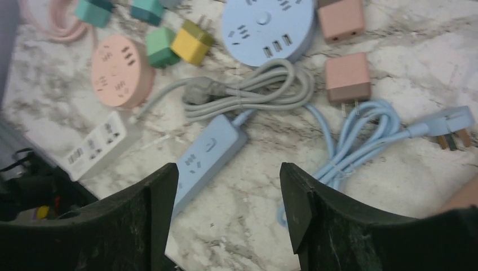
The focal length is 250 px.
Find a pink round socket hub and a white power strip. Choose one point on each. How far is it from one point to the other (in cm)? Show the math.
Pink round socket hub: at (123, 73), depth ≈ 36.1 cm
White power strip: at (115, 135), depth ≈ 37.1 cm
Gap across the image ≈ 9.4 cm
Depth gap = 37.1 - 36.1 = 1.0 cm
Distance = sqrt(gap across the image^2 + depth gap^2) = sqrt(9.4^2 + 1.0^2) = 9.5 cm
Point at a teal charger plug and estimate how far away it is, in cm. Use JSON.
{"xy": [93, 11], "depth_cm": 38.4}
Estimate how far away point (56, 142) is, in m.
0.484
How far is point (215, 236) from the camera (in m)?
0.342
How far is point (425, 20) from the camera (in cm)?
23.6
